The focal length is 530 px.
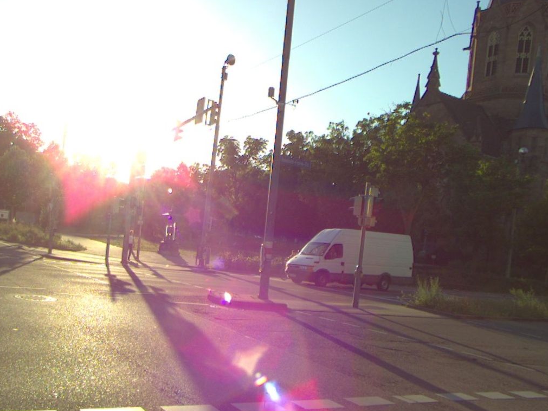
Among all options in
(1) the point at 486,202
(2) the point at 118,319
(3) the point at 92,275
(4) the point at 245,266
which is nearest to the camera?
(2) the point at 118,319

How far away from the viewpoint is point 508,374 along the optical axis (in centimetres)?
874

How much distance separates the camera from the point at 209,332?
28.1 feet

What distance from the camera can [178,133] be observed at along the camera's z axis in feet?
72.4

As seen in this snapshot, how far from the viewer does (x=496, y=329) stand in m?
15.3

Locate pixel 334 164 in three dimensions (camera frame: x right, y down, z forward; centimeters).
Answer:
(561, -380, 5390)

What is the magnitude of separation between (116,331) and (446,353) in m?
5.89

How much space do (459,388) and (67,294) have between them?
24.1ft

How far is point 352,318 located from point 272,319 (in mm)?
2880

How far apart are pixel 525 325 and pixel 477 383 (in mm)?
11089

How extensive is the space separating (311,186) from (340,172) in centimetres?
693

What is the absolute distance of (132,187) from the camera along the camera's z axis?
82.7ft

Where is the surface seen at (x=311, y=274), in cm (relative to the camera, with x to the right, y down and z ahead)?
(163, 300, 2466)

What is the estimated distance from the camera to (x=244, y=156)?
3174 inches

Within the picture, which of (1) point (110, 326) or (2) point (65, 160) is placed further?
(2) point (65, 160)

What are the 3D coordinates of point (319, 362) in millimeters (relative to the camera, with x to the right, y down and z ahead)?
(608, 2073, 7404)

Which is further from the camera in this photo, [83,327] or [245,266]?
[245,266]

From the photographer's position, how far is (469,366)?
8.94m

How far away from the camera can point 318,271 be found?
24.9 meters

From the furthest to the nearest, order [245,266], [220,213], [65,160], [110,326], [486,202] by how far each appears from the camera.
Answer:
[220,213] → [486,202] → [65,160] → [245,266] → [110,326]

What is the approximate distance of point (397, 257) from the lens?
2775 centimetres

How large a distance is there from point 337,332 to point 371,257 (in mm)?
16367

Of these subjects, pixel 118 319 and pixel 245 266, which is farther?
pixel 245 266
